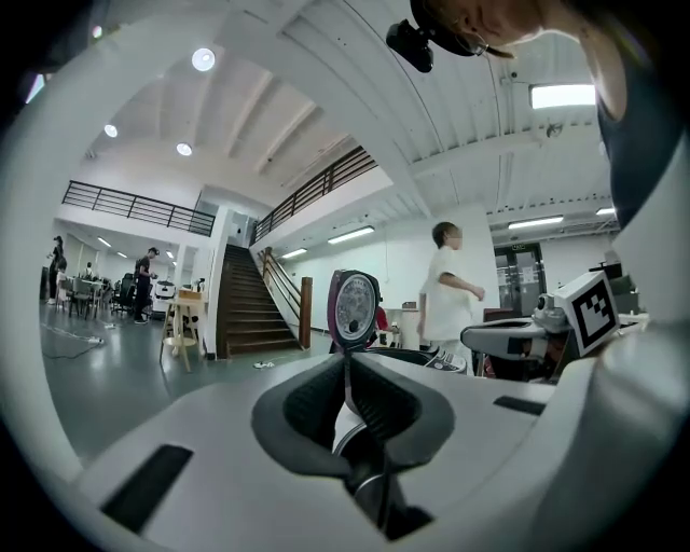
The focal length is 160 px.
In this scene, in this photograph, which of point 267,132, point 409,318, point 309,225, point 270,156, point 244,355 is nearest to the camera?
point 244,355

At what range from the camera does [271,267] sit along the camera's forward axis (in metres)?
4.240

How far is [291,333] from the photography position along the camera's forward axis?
2891mm

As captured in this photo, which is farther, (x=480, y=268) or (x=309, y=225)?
(x=309, y=225)

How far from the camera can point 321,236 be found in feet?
14.005

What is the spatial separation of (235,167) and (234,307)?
565.1 centimetres

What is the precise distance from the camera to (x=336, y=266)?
417.0 cm

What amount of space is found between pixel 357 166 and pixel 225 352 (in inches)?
143.83

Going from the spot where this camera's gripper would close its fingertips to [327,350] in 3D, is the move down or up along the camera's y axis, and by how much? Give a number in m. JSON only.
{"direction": "down", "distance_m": 1.286}

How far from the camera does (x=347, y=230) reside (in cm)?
385.4

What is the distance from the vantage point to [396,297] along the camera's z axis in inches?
119.40

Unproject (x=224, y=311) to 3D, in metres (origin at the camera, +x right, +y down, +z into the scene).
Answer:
(-1.604, 0.493, 1.841)

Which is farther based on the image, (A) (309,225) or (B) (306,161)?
(B) (306,161)

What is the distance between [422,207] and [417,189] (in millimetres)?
487

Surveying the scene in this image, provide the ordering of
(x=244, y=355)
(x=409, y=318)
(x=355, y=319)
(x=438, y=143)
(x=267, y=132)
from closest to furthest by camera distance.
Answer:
(x=355, y=319) → (x=438, y=143) → (x=244, y=355) → (x=409, y=318) → (x=267, y=132)

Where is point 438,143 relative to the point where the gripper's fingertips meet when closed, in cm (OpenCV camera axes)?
(107.2, -157.0, 131.2)

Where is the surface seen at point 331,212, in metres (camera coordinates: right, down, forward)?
(-0.240, -1.078, 2.730)

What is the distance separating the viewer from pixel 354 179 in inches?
95.26

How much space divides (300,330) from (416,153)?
3.233 metres

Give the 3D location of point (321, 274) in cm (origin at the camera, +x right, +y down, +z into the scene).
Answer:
(-65.4, 0.5, 448.7)

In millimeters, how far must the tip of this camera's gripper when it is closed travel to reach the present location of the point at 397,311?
2829

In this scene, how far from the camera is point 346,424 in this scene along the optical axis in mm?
361

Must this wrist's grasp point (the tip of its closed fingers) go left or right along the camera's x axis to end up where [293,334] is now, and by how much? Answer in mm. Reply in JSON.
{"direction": "left", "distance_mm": 983}

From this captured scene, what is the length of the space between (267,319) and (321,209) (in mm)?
2363

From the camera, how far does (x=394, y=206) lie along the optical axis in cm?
285.0

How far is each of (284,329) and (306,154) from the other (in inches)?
235.41

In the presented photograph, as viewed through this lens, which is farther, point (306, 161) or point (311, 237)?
point (306, 161)
